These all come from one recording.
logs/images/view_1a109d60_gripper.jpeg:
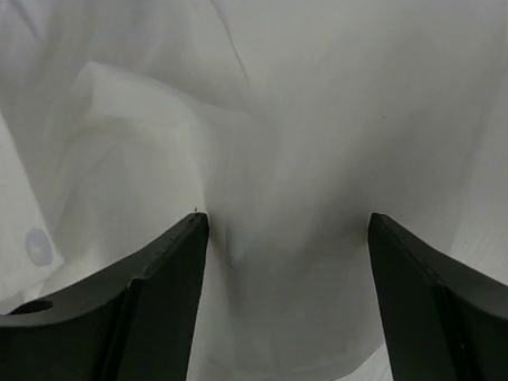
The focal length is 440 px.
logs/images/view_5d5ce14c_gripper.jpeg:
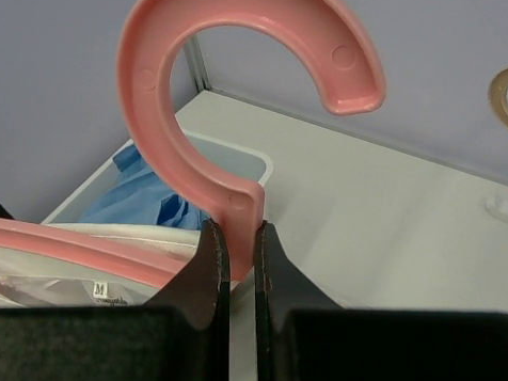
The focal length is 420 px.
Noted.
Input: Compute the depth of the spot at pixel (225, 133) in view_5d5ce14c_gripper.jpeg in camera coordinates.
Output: 98.4 cm
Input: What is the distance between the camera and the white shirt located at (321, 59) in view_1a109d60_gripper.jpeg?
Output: 16.5 cm
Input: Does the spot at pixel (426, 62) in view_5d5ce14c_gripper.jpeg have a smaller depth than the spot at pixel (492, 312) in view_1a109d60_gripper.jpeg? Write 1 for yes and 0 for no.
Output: 0
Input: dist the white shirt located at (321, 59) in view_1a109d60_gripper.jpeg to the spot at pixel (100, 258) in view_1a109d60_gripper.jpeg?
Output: 11.2 cm
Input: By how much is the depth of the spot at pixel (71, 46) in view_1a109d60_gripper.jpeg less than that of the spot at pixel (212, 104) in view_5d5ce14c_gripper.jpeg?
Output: 90.4 cm
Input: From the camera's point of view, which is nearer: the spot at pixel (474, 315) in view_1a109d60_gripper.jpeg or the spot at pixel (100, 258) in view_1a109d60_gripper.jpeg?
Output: the spot at pixel (474, 315) in view_1a109d60_gripper.jpeg
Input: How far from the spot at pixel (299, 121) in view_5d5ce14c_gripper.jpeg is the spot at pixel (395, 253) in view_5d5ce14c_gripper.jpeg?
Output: 40.2 cm
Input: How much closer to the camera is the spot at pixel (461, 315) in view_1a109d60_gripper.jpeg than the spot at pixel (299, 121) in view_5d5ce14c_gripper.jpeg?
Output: 90.9 cm
